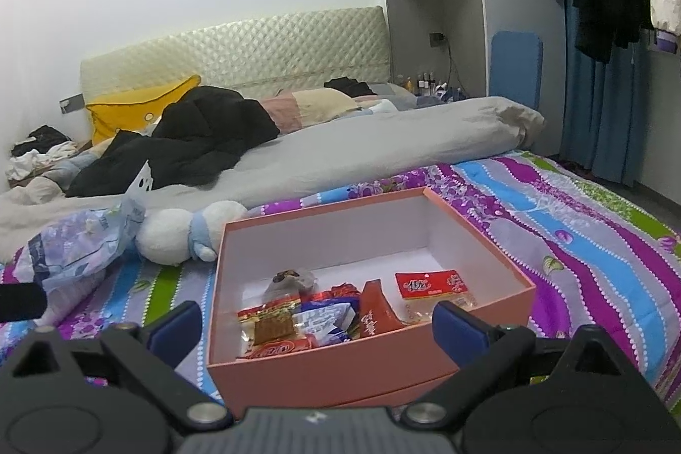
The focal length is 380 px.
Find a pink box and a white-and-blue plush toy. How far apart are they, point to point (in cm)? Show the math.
Pink box: at (377, 237), depth ~ 61.8 cm
White-and-blue plush toy: at (173, 237), depth ~ 63.1 cm
Gap in the image plane ~ 35.5 cm
Depth gap = 63.1 - 61.8 = 1.3 cm
Total distance = sqrt(gap in the image plane**2 + depth gap**2) = sqrt(35.5**2 + 1.3**2) = 35.5 cm
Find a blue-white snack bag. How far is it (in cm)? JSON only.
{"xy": [86, 241], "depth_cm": 60.2}
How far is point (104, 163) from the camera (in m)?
0.938
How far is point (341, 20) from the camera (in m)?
1.928
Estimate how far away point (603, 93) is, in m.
1.698
